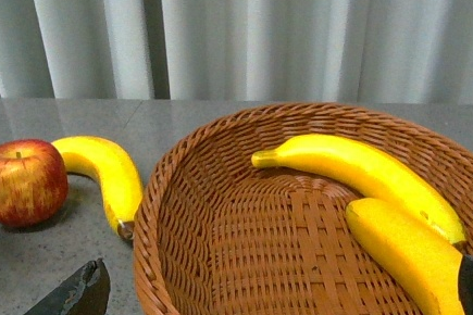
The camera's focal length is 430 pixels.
[request] Which of the image's two halves, left or right, should you print if you want the apple at (21, 174) out of the print?
[reply] right
[request] If you had to nudge the apple at (21, 174) into the gripper's reach, which direction, right or left, in the camera frame would you nudge it?
[reply] right
